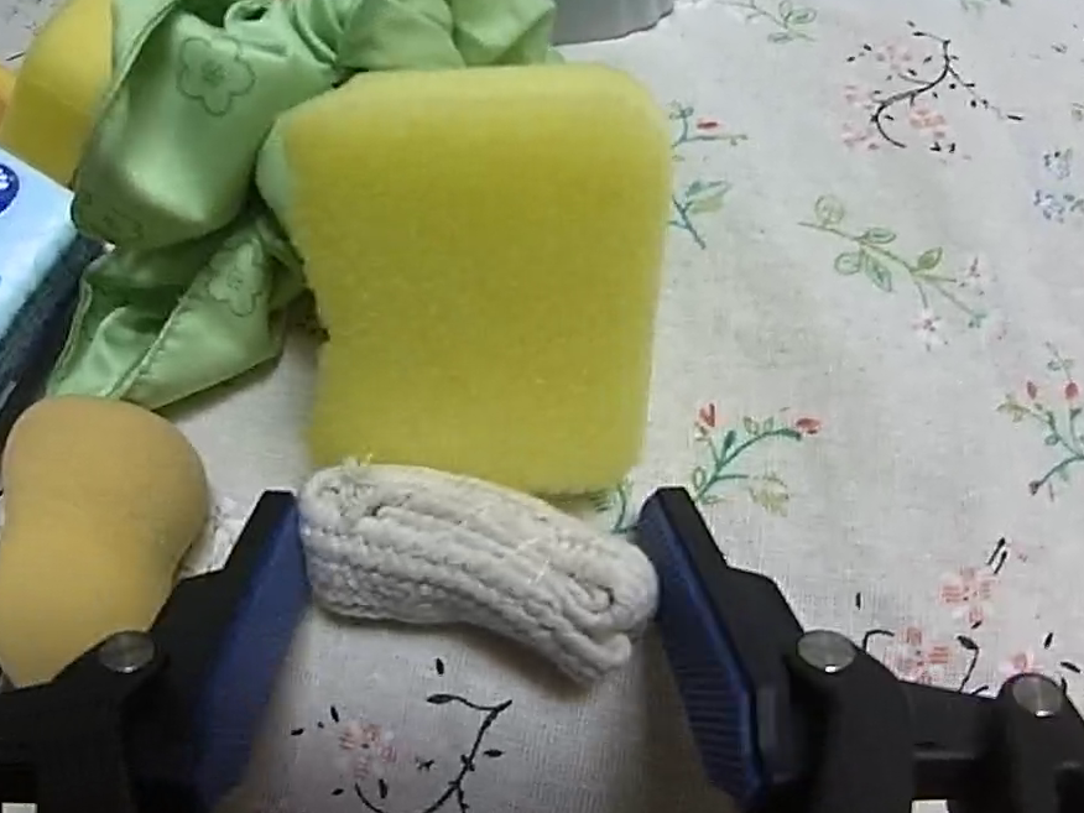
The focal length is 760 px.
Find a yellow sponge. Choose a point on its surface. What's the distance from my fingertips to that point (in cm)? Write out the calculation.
Where the fingertips would meet: pixel (476, 525), depth: about 12.9 cm
Yellow sponge: pixel (479, 224), depth: about 9.6 cm
Ahead = object depth - fingertip depth = 9.6 - 12.9 = -3.3 cm
Right of the fingertips: about 0.0 cm
Down from the fingertips: about -4.8 cm
Straight-line distance = sqrt(ahead^2 + right^2 + down^2) = sqrt((-3.3)^2 + 0.0^2 + (-4.8)^2) = 5.8 cm
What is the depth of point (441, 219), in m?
0.10
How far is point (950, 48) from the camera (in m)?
0.17
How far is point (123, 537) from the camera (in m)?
0.11
